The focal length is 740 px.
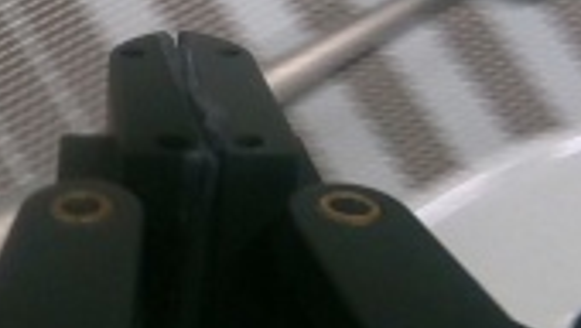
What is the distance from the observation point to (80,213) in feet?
0.256

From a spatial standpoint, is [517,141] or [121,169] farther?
[517,141]

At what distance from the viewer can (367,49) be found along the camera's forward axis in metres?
0.142

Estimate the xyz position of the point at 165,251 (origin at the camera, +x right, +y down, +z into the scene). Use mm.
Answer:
(-14, 10, 85)

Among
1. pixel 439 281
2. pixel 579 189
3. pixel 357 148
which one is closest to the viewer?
pixel 439 281

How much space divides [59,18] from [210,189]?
5.8 centimetres

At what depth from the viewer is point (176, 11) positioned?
132mm

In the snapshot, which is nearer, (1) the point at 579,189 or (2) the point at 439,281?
(2) the point at 439,281

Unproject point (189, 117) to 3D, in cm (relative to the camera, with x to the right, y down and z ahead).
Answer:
(-1.2, -0.6, 8.9)

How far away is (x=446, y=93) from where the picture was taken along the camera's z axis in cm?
14.4

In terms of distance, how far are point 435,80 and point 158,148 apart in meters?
0.075

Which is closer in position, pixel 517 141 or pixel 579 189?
pixel 579 189

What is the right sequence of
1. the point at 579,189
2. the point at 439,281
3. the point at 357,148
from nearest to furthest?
the point at 439,281, the point at 579,189, the point at 357,148

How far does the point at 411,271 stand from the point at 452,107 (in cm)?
7.6

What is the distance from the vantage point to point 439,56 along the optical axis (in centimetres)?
14.6

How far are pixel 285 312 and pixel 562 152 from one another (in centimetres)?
4.5

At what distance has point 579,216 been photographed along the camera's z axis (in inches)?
4.34

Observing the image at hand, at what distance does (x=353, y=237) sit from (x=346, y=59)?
6.8cm

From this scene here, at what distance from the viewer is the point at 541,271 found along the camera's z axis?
11.0cm

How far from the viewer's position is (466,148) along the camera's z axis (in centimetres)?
14.3

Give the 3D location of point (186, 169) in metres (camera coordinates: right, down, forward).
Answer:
(-0.012, 0.001, 0.082)

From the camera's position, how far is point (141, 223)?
0.075 m

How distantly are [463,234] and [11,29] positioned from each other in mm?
79
